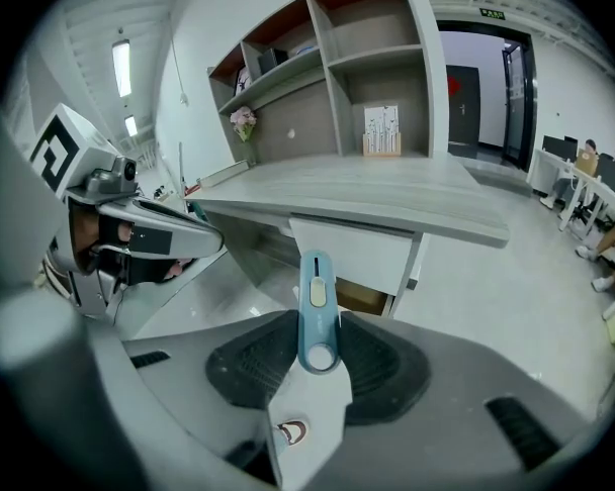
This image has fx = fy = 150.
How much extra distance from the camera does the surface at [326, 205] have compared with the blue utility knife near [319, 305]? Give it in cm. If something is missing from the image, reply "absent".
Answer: It's 6.0 cm farther away.
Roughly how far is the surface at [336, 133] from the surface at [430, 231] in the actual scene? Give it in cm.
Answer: About 40.8 cm, straight-line.
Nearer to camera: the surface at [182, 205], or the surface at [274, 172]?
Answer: I'd say the surface at [274, 172].
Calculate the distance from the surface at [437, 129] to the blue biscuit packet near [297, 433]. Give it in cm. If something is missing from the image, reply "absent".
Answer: absent
